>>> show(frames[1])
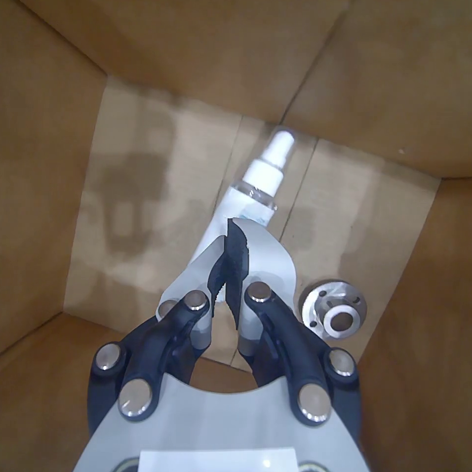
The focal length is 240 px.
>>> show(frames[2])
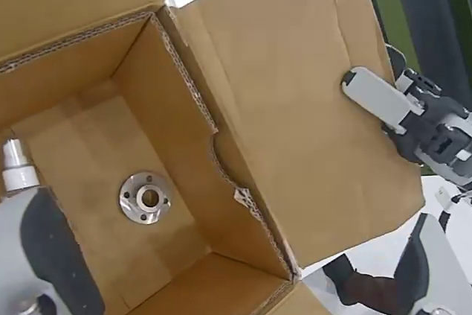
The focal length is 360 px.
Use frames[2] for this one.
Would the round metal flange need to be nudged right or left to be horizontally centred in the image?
right
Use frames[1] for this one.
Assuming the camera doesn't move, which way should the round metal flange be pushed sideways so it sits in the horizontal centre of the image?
left
